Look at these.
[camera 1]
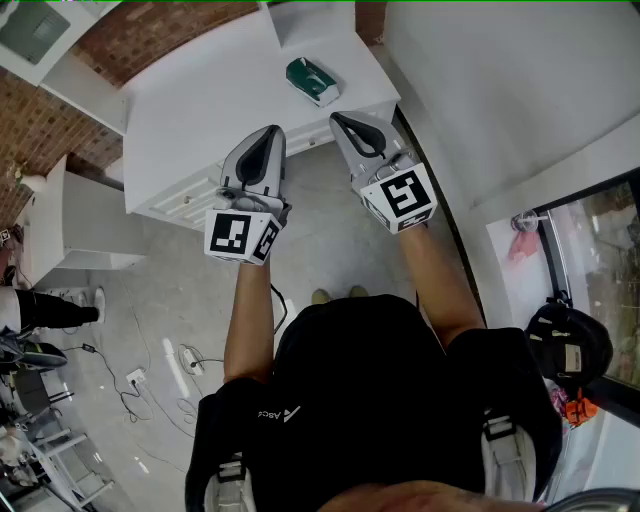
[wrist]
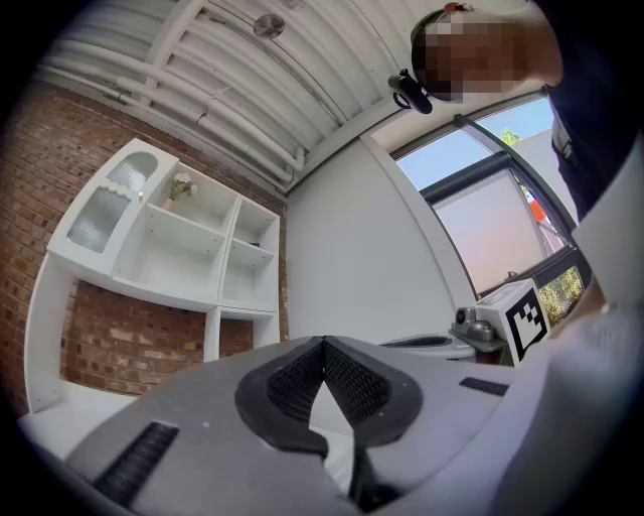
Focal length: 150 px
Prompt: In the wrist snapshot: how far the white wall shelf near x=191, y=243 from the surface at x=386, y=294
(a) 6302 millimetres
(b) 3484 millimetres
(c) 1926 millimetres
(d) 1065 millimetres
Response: (d)

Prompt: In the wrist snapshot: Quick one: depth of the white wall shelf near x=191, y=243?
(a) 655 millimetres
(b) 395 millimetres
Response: (a)

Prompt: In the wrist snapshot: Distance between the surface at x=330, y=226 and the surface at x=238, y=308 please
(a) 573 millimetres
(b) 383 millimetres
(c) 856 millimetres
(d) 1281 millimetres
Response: (c)

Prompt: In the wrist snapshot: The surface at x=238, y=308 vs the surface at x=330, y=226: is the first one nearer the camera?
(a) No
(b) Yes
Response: (b)

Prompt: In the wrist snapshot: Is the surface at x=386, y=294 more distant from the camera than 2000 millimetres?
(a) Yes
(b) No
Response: (b)

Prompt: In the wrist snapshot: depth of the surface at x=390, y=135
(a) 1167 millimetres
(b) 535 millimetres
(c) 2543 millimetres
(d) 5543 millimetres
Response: (a)

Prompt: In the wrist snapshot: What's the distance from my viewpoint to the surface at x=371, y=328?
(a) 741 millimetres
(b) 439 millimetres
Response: (a)

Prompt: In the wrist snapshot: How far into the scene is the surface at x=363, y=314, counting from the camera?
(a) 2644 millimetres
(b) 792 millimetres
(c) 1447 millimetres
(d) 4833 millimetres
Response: (b)

